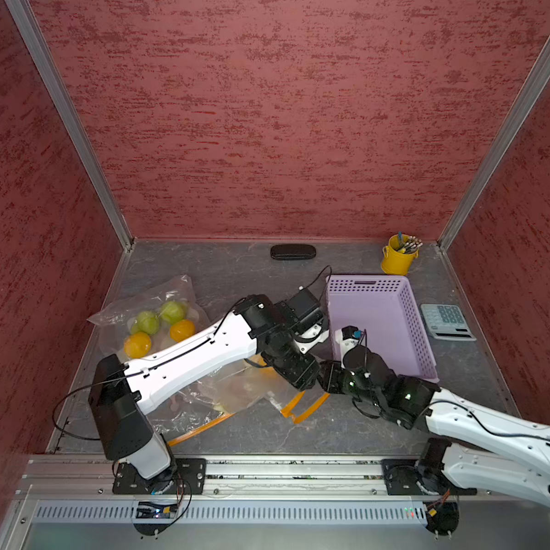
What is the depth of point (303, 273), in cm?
114.7
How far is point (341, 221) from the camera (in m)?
1.188
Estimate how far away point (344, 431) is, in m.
0.823
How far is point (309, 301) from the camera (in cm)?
57.3
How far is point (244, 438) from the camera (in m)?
0.811
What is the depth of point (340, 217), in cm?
117.1
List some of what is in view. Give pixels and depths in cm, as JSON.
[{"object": "pens in cup", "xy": [407, 244], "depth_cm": 99.4}, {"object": "grey desk calculator", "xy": [444, 322], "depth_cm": 99.8}, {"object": "black glasses case", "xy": [279, 250], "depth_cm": 118.5}]
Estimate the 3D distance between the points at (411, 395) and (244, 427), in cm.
43.4
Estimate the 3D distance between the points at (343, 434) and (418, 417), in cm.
31.9
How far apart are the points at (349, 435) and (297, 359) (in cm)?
32.8
